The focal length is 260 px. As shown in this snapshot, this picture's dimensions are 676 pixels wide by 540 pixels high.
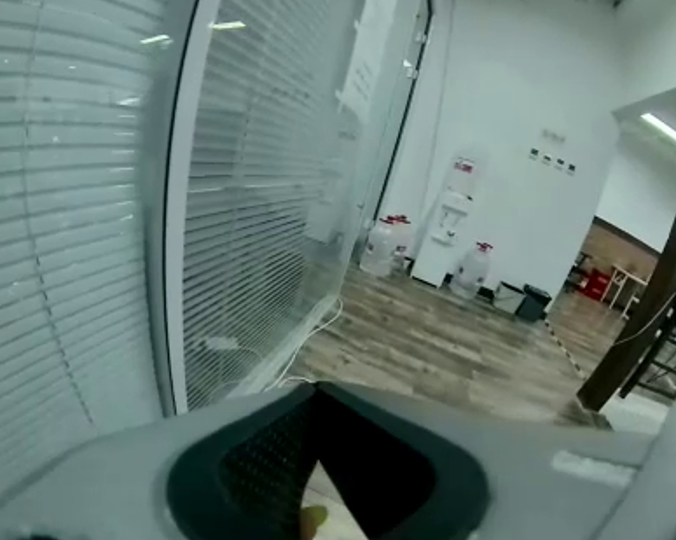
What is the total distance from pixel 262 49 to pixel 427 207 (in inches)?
93.36

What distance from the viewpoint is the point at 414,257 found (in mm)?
2631

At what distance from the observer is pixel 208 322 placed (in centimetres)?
55.6

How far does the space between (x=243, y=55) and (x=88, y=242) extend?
36.5cm

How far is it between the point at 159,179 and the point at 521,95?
9.720 feet

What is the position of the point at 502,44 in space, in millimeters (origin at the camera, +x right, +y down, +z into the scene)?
(1608, -2072, 1813)

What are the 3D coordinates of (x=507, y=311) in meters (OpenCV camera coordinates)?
(1.738, 0.437, 2.503)

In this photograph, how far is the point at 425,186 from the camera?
2.450 m

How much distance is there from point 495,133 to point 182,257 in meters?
2.767

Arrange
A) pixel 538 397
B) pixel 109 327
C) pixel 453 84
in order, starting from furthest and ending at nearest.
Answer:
pixel 453 84 → pixel 538 397 → pixel 109 327

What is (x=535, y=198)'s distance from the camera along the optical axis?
7.228ft

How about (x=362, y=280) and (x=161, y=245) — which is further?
(x=362, y=280)

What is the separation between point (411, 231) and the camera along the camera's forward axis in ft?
8.575

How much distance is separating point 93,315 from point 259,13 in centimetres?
53.8

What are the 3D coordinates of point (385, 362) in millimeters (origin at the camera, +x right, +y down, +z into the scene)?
(256, 495, 1380)

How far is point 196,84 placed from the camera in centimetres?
26.3

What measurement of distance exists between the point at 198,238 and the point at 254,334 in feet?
1.572

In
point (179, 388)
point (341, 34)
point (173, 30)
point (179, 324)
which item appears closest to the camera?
point (173, 30)

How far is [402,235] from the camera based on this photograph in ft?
8.249

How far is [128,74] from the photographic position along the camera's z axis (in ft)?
0.657

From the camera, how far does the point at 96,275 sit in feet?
0.881

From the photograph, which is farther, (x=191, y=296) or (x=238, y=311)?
(x=238, y=311)

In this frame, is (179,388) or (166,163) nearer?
(166,163)
